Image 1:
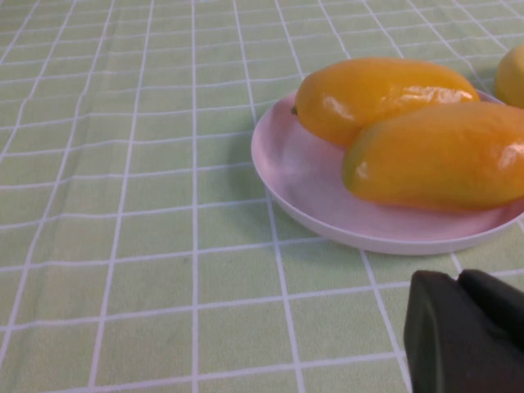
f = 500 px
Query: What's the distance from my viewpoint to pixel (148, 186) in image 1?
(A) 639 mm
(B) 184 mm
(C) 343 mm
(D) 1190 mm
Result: (C) 343 mm
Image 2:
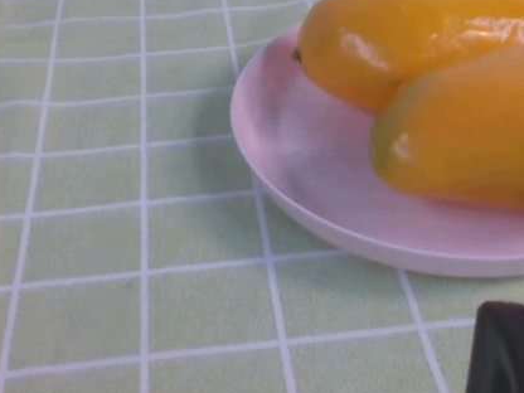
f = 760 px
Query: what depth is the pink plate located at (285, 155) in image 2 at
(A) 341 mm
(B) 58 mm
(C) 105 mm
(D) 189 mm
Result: (A) 341 mm
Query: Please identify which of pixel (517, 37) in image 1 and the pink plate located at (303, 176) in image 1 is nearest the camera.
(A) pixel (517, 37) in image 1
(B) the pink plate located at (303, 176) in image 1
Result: (B) the pink plate located at (303, 176) in image 1
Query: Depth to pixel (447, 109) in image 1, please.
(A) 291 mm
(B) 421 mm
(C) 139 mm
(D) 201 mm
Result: (A) 291 mm
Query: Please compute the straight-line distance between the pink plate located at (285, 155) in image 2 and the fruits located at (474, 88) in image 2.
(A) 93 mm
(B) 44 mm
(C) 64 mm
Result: (A) 93 mm
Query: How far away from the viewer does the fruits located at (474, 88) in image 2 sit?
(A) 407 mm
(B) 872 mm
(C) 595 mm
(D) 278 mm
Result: (D) 278 mm
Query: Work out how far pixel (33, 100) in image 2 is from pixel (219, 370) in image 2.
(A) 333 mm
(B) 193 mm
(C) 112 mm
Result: (B) 193 mm
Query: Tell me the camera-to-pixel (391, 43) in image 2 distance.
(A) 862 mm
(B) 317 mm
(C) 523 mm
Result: (B) 317 mm
